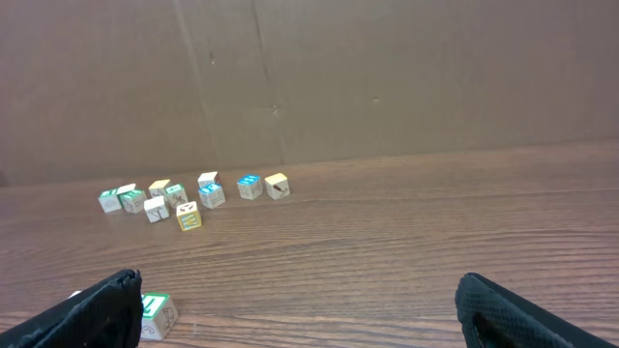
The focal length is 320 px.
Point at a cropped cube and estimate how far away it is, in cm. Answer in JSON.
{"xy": [250, 185], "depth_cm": 53.0}
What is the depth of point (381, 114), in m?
0.589
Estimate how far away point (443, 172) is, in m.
0.524
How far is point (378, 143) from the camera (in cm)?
61.2
